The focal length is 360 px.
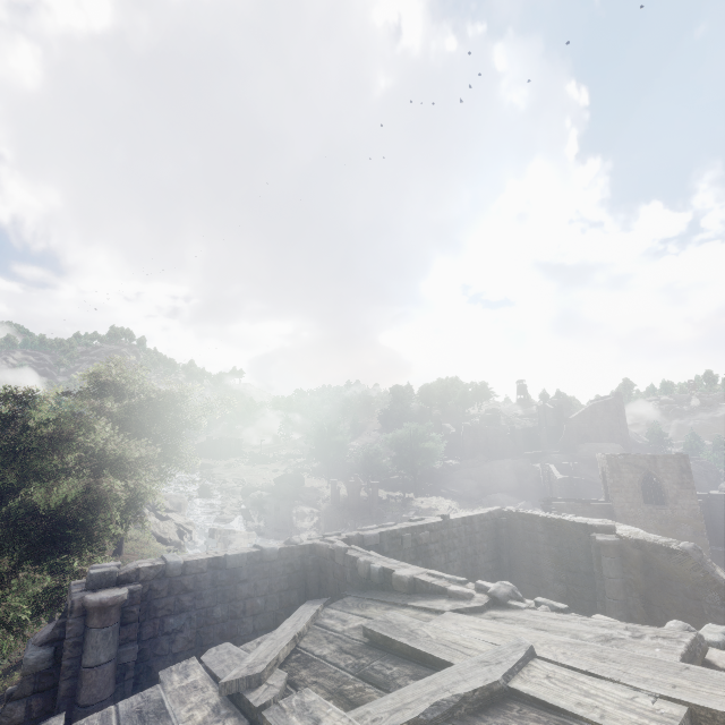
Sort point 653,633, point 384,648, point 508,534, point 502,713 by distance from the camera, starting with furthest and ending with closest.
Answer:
1. point 508,534
2. point 384,648
3. point 653,633
4. point 502,713

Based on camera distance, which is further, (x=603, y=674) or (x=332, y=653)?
(x=332, y=653)

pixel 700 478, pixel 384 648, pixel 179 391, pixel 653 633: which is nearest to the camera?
pixel 653 633

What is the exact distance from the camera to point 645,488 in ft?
119

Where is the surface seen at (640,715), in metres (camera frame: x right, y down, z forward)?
(2.54, 3.23, 3.32)

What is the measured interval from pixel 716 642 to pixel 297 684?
228 inches

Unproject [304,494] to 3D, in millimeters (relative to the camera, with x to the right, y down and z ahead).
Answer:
(-9661, 21855, 60031)

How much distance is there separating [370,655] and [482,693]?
235 cm

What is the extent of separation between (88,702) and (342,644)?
17.7ft

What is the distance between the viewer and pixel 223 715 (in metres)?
4.98

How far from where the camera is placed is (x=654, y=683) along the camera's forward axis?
366 cm

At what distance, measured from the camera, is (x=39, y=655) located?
7227 mm

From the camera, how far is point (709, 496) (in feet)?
126

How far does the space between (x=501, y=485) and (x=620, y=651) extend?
6806cm

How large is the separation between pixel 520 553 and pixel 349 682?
13285 millimetres

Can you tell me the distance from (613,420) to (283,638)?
8193cm

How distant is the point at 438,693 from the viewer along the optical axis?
4074mm

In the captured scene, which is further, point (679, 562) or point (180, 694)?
point (679, 562)

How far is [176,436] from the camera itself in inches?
965

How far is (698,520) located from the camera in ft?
98.2

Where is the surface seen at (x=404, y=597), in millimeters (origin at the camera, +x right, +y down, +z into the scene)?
(917, 5074, 7824)

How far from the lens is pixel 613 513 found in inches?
1313
